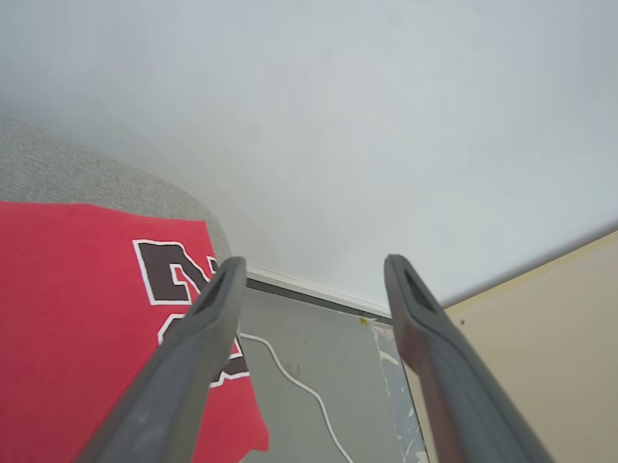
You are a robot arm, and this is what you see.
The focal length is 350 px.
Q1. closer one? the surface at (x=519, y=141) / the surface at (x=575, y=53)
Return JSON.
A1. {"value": "surface at (x=575, y=53)"}

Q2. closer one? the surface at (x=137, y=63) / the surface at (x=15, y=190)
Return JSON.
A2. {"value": "surface at (x=15, y=190)"}

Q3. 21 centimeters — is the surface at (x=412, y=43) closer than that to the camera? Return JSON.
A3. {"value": false}

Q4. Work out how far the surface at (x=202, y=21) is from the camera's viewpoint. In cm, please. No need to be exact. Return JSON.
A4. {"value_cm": 36}

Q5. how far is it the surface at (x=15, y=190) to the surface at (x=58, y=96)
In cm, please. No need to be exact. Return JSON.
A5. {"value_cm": 21}

